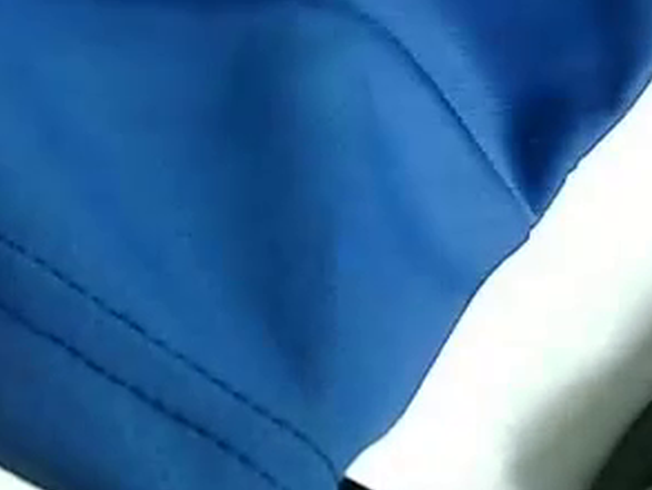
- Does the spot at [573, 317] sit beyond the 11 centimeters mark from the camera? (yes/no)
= Yes
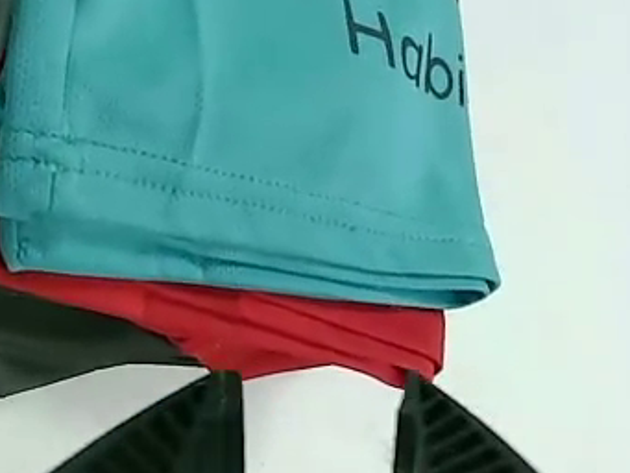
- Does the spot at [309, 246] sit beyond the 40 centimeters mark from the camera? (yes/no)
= No
